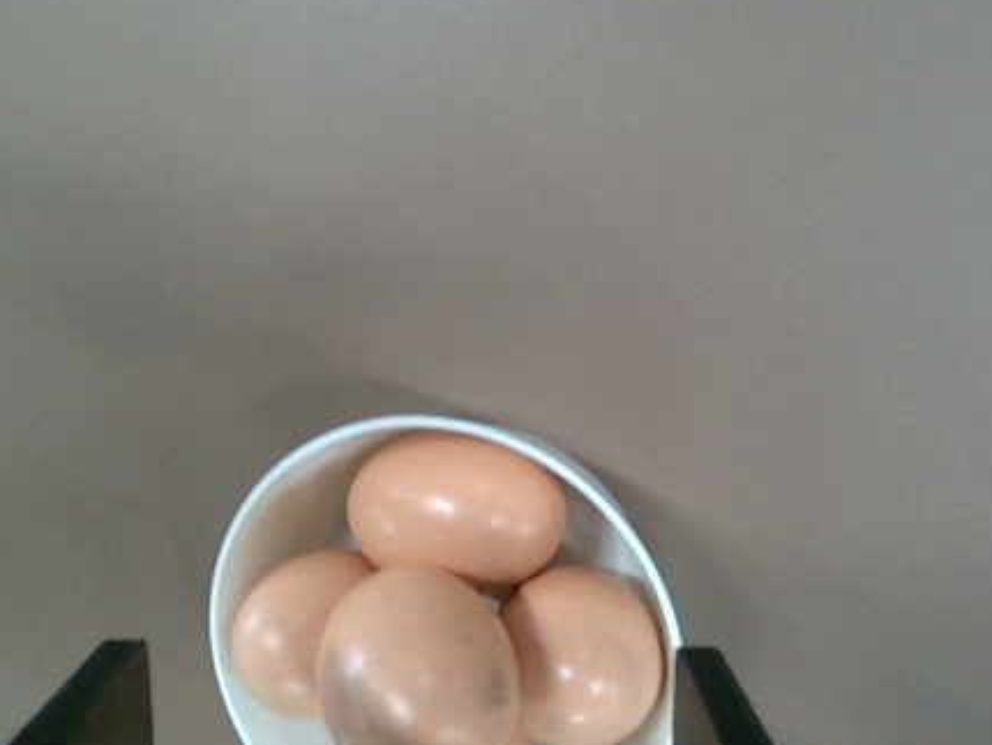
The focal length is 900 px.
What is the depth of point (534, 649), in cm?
20.7
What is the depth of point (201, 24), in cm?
25.7
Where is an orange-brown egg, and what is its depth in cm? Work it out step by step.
Pixel: (284, 612)
Endpoints: (264, 699), (319, 552)
Size in pixels = sqrt((319 - 264)^2 + (699 - 552)^2) = 157 px
True size: about 3.8 cm
Depth = focal length * true size / size in pixels = 900 * 3.8 / 157 = 21.8 cm
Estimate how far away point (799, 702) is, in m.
0.24
